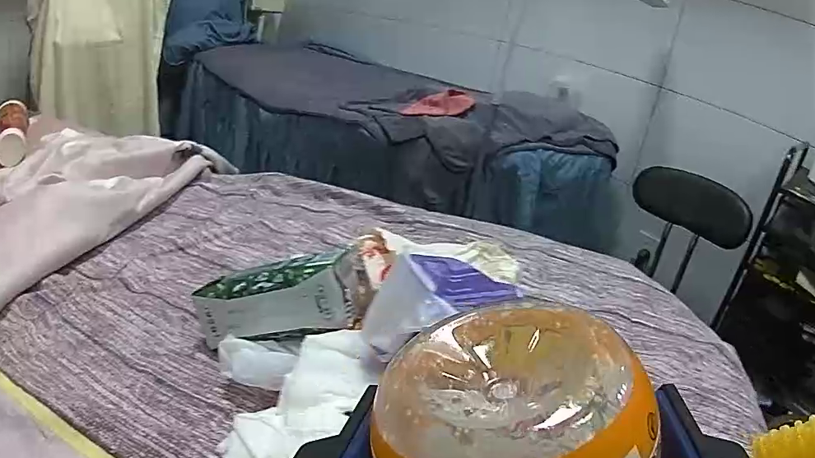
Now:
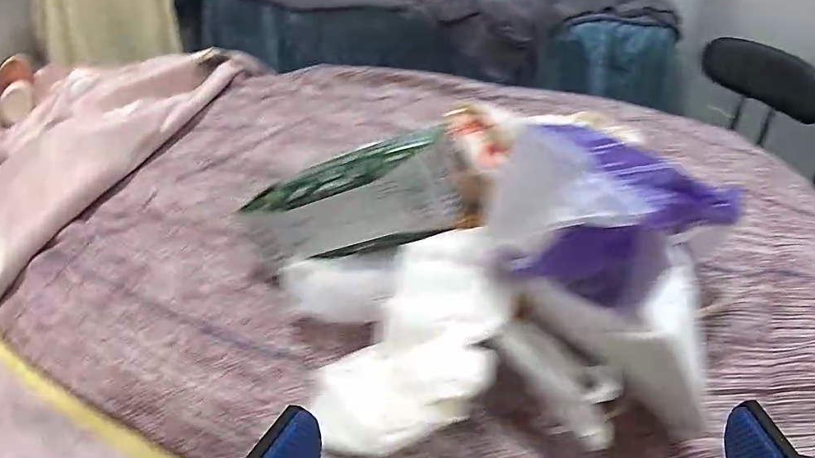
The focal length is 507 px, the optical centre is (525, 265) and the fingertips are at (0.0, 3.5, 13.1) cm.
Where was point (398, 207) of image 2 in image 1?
[308, 308]
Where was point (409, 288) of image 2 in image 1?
[304, 367]
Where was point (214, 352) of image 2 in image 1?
[162, 397]
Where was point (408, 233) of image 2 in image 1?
[313, 329]
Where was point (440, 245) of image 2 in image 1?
[330, 339]
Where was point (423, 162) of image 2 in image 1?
[332, 275]
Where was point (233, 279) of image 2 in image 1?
[181, 347]
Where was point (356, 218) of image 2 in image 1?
[277, 312]
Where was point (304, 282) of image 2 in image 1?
[233, 355]
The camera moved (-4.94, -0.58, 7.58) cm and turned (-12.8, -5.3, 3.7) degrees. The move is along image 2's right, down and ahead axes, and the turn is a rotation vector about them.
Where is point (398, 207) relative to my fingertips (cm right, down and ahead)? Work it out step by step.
Match in image 1: (308, 308)
Lens distortion: too large to triangulate
Estimated depth ≈ 24.1 cm
Right of the camera ≈ -6.2 cm
Down from the camera ≈ -2.8 cm
From the fingertips = (right, down, depth) - fingertips = (-6.2, -2.8, 24.1) - (0.0, 3.5, 13.1) = (-6.2, -6.3, 11.0) cm
Between the fingers? no
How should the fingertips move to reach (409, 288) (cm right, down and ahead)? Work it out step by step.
Match in image 1: (304, 367)
Lens distortion: too large to triangulate
Estimated depth ≈ 20.8 cm
Right of the camera = (x - centre x) × depth / focal length = (409 - 525) × 20.8 / 507 = -4.8 cm
Down from the camera = (y - centre y) × depth / focal length = (288 - 265) × 20.8 / 507 = 0.9 cm
From the fingertips = (right, down, depth) - fingertips = (-4.8, 0.9, 20.8) - (0.0, 3.5, 13.1) = (-4.8, -2.6, 7.7) cm
Between the fingers? no
